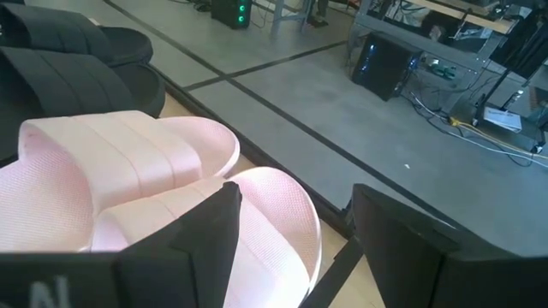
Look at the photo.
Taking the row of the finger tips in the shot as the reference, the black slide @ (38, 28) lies above it.
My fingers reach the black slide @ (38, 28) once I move 22.4 centimeters left, 7.3 centimeters up and 18.1 centimeters forward.
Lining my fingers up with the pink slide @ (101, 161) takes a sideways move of 10.6 centimeters left.
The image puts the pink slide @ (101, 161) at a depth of 15.5 centimeters.
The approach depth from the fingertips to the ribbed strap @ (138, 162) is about 5.5 centimeters.
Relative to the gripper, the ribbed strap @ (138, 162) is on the left.
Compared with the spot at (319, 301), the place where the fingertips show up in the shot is higher.
